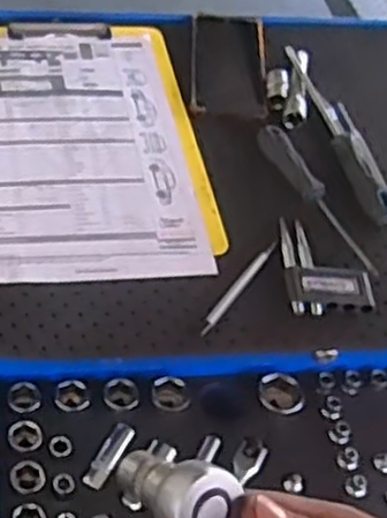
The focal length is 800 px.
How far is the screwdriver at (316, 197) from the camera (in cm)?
75.9
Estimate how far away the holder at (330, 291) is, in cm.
69.3
